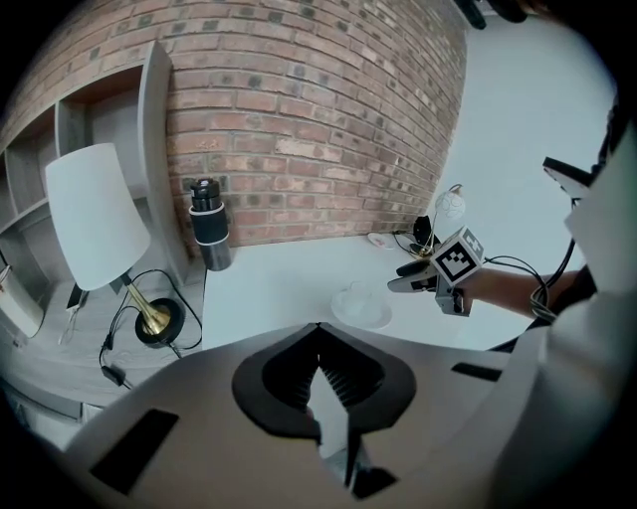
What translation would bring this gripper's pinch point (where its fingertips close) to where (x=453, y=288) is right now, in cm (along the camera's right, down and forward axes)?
(23.3, 1.2, 9.7)

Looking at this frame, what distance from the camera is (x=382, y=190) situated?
0.664 metres

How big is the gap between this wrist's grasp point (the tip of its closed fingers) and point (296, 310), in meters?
0.271

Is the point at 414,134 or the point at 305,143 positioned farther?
the point at 414,134

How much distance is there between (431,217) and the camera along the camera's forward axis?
0.943 m

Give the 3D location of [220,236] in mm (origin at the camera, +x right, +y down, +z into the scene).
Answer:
(-252, -42, 353)

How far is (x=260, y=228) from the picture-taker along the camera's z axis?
0.517 meters

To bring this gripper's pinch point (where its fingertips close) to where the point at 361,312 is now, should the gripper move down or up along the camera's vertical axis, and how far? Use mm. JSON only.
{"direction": "down", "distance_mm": 112}

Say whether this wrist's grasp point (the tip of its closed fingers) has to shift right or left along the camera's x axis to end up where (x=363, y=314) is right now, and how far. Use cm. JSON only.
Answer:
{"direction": "right", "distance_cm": 11.9}

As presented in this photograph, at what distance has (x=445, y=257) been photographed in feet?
0.670

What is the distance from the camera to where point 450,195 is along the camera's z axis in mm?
484

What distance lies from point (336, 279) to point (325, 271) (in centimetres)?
4.7

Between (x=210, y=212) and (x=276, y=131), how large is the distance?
0.292m

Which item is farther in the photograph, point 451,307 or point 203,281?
point 203,281

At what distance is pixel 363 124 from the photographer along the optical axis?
0.436 m

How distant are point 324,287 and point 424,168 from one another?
2.920 feet

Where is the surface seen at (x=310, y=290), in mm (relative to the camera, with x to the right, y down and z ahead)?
(-19, 111, 418)

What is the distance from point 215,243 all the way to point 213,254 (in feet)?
0.136

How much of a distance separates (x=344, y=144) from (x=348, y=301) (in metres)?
0.522

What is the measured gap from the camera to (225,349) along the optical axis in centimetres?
6.5

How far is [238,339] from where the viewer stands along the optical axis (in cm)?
26.8

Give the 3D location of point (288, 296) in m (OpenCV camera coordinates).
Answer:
(-0.076, 0.120, 0.388)

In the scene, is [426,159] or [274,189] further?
[426,159]

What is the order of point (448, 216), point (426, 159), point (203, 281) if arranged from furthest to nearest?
1. point (426, 159)
2. point (448, 216)
3. point (203, 281)

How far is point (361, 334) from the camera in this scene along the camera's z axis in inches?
3.35

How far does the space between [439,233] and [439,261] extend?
0.972 meters

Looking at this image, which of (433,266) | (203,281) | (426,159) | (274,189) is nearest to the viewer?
(433,266)
